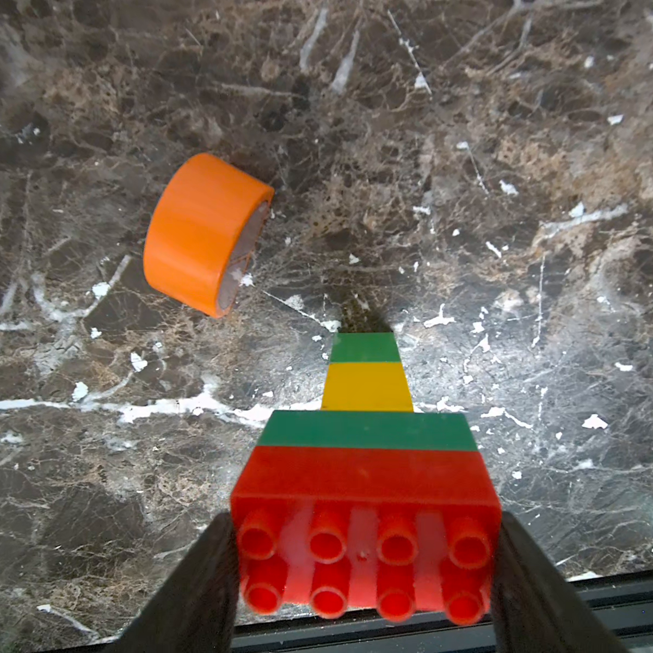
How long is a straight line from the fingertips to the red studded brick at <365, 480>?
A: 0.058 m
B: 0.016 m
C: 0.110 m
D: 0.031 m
B: 0.016 m
